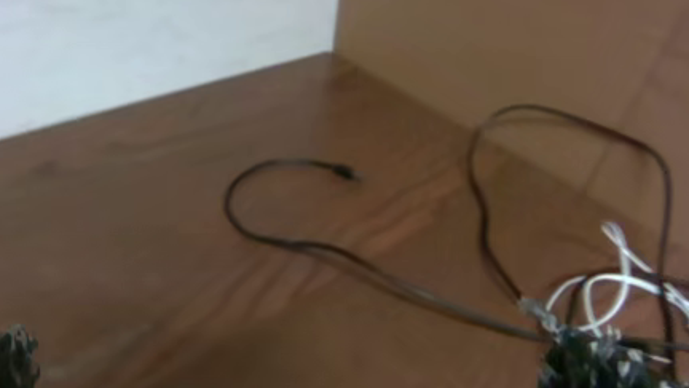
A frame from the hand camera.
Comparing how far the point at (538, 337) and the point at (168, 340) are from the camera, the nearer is the point at (168, 340).
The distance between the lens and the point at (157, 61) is 59 cm.
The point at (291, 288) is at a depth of 43 cm.
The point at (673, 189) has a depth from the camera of 53 cm.
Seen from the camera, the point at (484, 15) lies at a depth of 61 cm.
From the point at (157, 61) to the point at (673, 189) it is 55 cm.
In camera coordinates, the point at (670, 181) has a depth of 53 cm.
